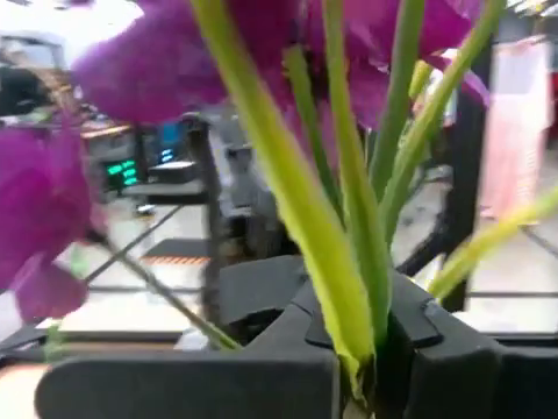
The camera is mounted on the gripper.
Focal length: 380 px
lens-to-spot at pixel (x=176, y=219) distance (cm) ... 415
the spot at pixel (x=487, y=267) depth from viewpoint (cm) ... 279
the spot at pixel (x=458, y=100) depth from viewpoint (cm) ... 47
